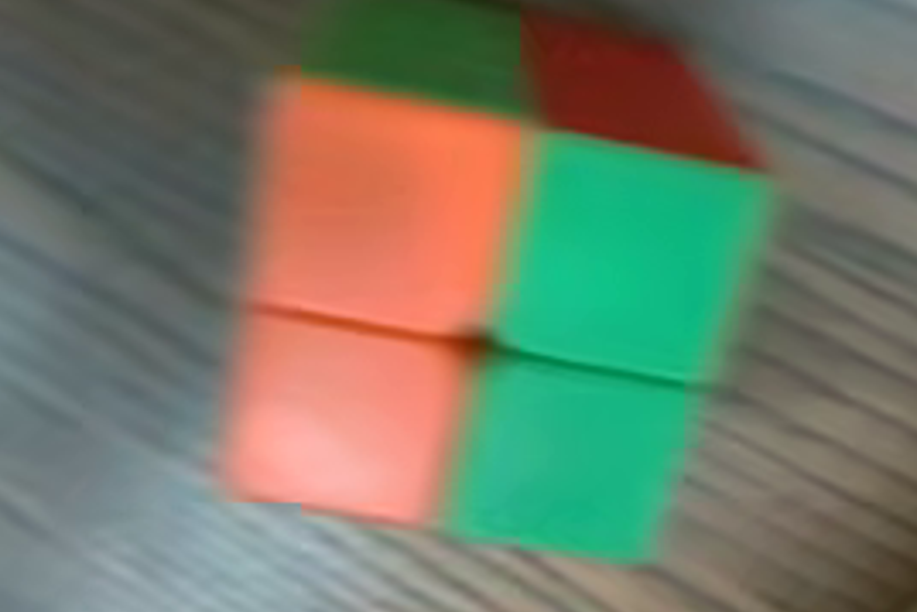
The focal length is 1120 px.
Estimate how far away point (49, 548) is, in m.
0.19
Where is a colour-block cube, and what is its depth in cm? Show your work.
Position in the image: (514, 189)
Endpoints: (253, 230), (735, 313)
Span in the image = √((735 - 253)² + (313 - 230)²) = 489 px
Physical span ≈ 5.1 cm
Distance = focal length · physical span / span in the image = 1120 · 5.1 / 489 = 11.7 cm
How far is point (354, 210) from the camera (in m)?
0.11
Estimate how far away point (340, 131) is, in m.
0.11
